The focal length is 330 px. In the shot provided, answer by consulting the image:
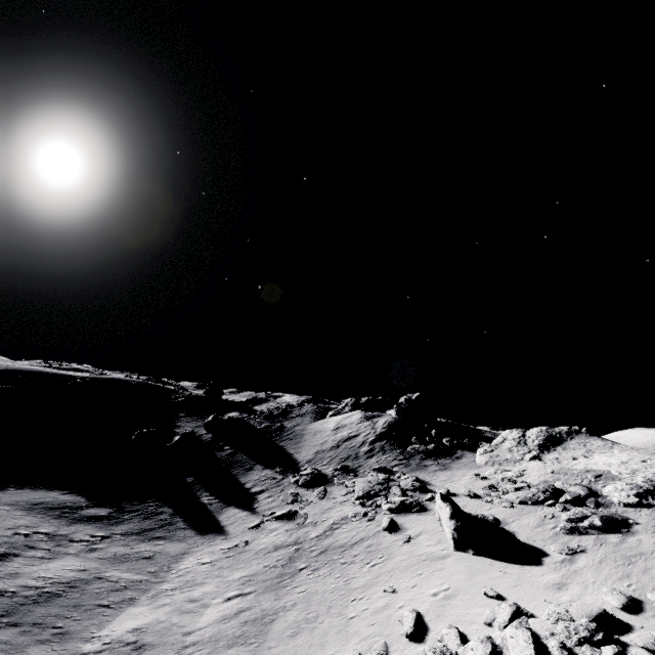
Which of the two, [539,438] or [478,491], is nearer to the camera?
[478,491]

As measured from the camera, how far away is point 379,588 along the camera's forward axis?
14.7 meters

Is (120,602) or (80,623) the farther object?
(120,602)

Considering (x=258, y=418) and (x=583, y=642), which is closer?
(x=583, y=642)

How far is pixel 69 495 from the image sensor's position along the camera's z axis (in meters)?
25.6

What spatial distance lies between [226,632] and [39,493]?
21.5 metres

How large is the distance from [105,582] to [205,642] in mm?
7263

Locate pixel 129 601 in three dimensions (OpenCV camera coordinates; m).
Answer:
(-9.39, 12.98, 15.52)

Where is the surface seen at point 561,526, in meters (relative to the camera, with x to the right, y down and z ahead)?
(10.86, 9.24, 15.20)

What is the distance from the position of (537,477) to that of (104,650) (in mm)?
24398

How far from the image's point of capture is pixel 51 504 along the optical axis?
23969 millimetres

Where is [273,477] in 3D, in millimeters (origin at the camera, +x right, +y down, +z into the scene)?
(-4917, 13720, 29969)

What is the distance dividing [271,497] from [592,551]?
68.7 feet

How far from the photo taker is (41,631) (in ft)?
41.9

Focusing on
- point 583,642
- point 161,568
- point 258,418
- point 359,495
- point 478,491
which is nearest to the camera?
point 583,642

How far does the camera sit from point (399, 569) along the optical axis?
1565cm

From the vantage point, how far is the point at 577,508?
54.3ft

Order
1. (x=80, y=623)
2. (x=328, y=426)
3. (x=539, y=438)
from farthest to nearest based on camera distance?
(x=328, y=426) → (x=539, y=438) → (x=80, y=623)

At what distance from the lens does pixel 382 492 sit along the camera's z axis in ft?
78.5

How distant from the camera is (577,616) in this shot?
10.1m

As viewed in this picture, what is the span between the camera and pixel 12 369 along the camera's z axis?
52.7 m

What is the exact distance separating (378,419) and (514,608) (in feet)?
89.4

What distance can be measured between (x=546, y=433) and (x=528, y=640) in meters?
23.0
